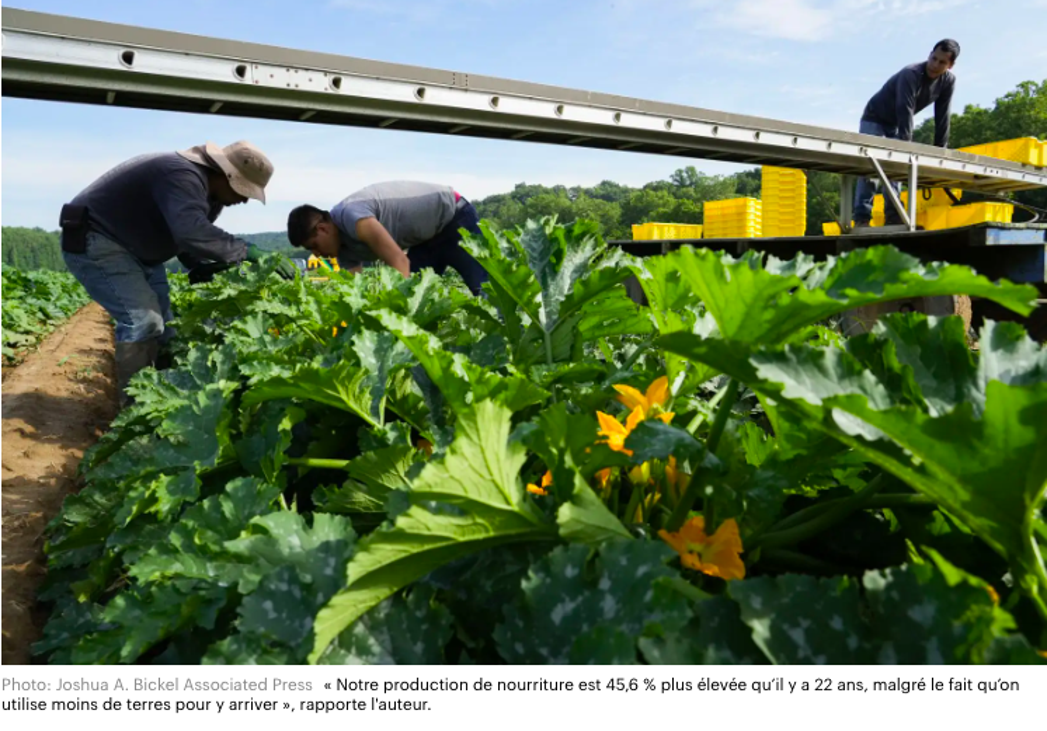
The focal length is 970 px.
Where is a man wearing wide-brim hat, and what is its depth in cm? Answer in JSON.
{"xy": [156, 235], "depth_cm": 422.1}
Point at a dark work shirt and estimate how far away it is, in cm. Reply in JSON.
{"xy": [160, 211], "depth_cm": 411.7}
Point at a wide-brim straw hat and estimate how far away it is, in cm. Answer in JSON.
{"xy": [236, 166], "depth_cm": 428.2}
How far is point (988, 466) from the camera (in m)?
1.47
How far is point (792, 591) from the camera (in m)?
1.50
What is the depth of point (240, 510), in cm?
175.1
